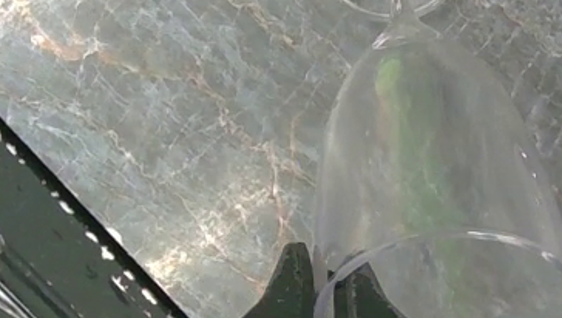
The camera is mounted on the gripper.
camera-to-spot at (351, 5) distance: 341 mm
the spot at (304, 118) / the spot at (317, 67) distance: 28 mm
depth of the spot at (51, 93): 355 mm
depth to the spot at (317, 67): 349 mm
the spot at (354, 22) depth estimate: 343 mm
